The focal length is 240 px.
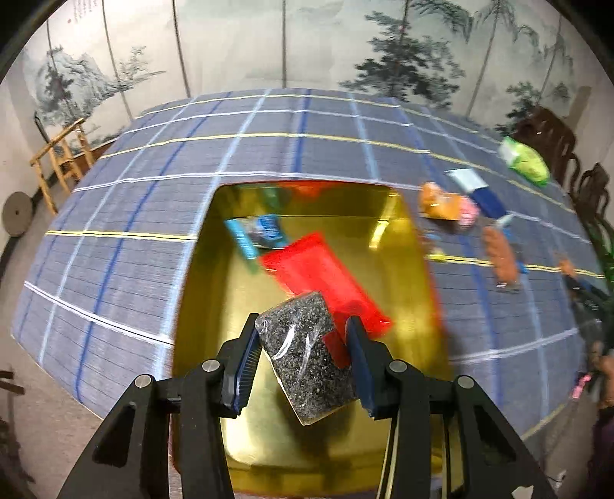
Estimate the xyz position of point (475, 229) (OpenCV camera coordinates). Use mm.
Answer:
(224, -41, 251)

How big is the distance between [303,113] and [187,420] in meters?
0.483

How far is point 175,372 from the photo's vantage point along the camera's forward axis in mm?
122

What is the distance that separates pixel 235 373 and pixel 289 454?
0.121m

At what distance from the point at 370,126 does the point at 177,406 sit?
469 millimetres

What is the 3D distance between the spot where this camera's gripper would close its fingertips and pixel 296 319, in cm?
2.8

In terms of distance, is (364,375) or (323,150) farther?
(323,150)

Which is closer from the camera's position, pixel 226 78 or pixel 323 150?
pixel 323 150

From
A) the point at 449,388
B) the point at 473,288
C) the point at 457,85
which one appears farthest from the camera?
the point at 457,85

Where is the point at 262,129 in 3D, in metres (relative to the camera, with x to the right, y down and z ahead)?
(-0.074, -0.225, 0.356)

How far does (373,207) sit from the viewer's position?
0.230 meters

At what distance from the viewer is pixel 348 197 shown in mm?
220

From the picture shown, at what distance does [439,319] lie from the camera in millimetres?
138

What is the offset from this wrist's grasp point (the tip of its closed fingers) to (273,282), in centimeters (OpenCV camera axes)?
(-2.8, -1.6, 7.5)

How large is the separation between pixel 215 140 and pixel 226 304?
29.2 cm

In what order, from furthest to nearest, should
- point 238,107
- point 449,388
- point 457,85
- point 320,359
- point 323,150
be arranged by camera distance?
point 457,85 → point 238,107 → point 323,150 → point 320,359 → point 449,388

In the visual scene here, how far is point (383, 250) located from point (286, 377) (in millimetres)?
168

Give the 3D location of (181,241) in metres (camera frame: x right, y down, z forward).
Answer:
(-0.133, -0.021, 0.228)

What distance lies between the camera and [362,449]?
0.132 m

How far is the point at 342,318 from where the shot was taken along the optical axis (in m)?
0.175

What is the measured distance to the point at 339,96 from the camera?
0.467 m

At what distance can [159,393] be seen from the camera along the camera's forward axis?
6.2cm

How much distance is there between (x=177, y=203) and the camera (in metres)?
0.259

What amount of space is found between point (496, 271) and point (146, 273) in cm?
39.2

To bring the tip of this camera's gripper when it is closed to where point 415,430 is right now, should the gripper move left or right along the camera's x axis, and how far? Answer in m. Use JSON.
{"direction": "right", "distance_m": 0.029}

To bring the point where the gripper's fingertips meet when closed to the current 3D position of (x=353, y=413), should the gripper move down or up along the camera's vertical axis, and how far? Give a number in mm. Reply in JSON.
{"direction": "down", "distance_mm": 80}

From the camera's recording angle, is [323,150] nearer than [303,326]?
No
